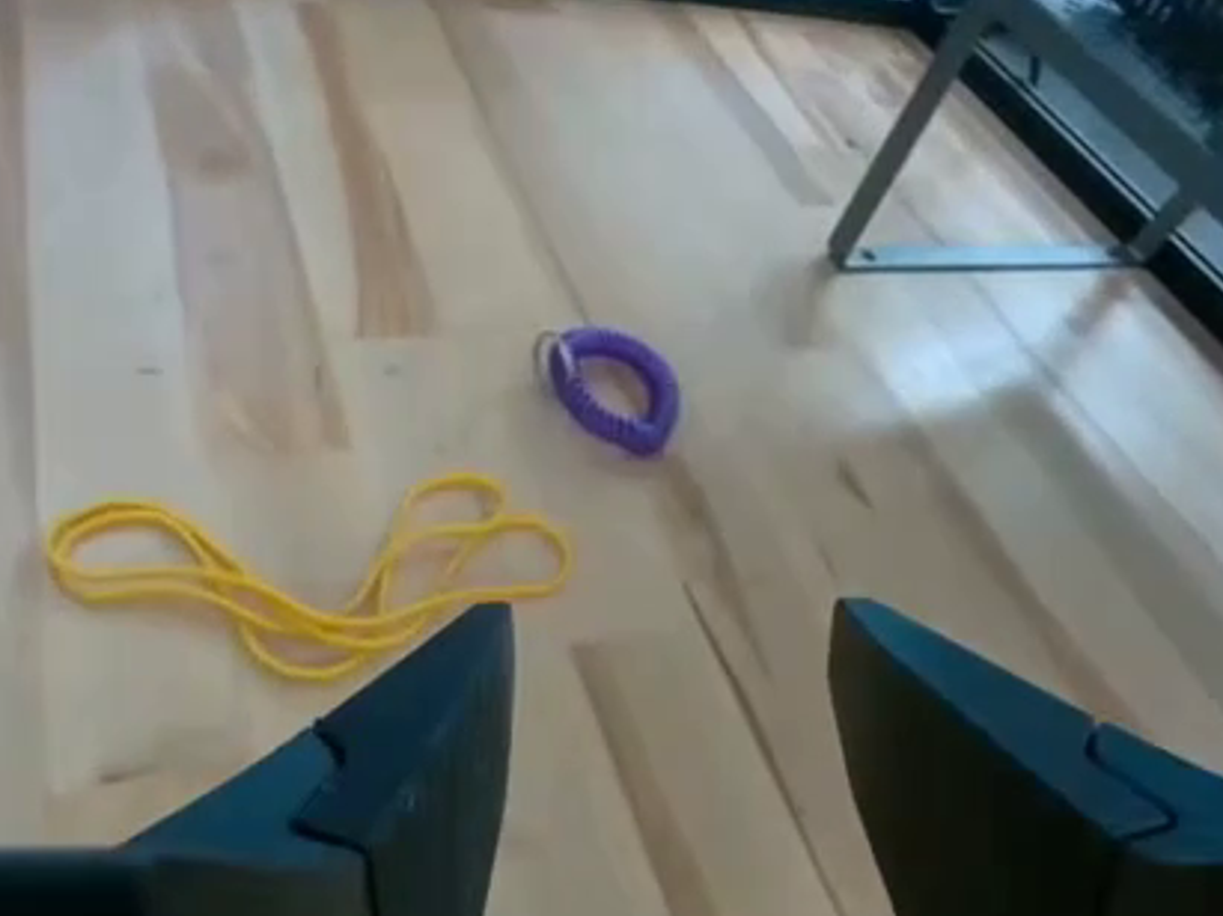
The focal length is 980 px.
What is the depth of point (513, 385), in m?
0.338
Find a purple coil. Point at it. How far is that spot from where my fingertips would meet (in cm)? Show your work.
Where the fingertips would meet: at (697, 657), depth: about 10.9 cm
Purple coil: at (590, 343), depth: about 34.7 cm
Forward = object depth - fingertip depth = 34.7 - 10.9 = 23.8 cm
Right of the fingertips: about -1.5 cm
Down from the fingertips: about -7.1 cm
Distance = sqrt(forward^2 + right^2 + down^2) = sqrt(23.8^2 + (-1.5)^2 + (-7.1)^2) = 24.9 cm
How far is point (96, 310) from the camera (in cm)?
30.8
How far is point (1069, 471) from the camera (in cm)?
39.4
